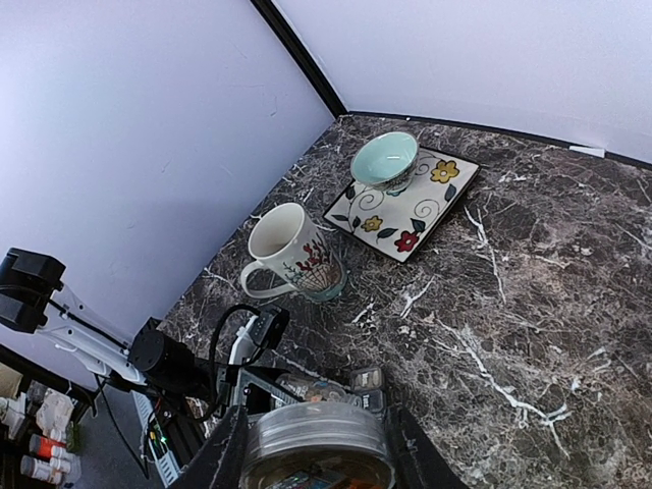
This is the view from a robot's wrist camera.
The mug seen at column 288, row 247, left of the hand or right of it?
left
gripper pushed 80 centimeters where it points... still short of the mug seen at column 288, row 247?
no
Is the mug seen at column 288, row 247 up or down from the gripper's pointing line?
down
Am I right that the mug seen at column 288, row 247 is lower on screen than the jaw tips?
no
